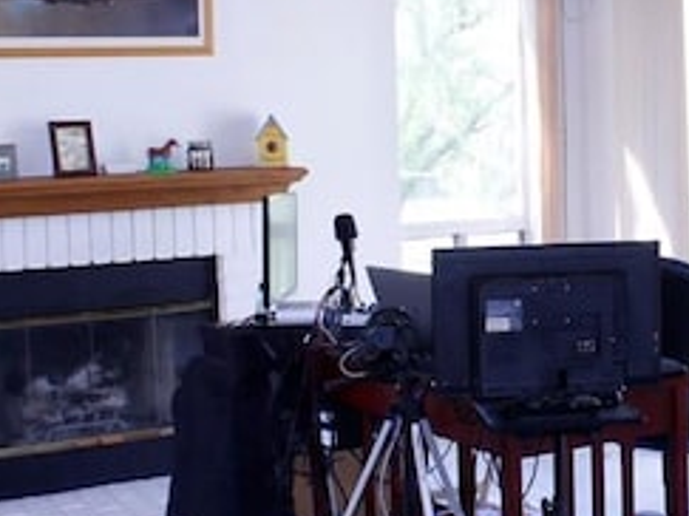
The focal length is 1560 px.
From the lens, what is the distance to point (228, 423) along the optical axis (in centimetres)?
465

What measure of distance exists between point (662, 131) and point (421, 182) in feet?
3.47

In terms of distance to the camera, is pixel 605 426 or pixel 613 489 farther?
pixel 613 489

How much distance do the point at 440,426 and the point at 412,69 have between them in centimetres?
267

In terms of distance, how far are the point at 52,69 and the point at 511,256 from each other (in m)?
2.72

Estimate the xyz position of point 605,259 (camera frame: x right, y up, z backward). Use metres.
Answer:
(0.62, 0.00, -3.68)

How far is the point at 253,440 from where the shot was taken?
4.66 m

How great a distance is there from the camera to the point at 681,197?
6060mm

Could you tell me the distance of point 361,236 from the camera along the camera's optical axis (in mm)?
6348

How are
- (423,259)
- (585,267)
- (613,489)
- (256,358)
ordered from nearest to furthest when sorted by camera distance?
(585,267) → (256,358) → (613,489) → (423,259)

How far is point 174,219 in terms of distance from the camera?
604cm

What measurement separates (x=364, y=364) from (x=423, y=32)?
2753mm

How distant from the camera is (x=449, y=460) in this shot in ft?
19.3

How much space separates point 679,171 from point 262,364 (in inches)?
86.2

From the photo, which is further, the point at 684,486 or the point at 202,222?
the point at 202,222

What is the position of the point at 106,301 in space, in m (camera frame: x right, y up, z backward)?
(-0.88, -0.16, -6.03)

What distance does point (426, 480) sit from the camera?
4047 mm

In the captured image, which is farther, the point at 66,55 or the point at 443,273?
the point at 66,55

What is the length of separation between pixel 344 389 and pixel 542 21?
8.34 feet

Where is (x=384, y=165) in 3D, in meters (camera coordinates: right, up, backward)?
(0.16, 0.38, -6.38)

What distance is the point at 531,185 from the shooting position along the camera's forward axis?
21.9ft

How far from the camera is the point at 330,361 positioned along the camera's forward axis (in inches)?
180

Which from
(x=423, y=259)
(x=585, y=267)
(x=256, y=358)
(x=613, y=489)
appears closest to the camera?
(x=585, y=267)
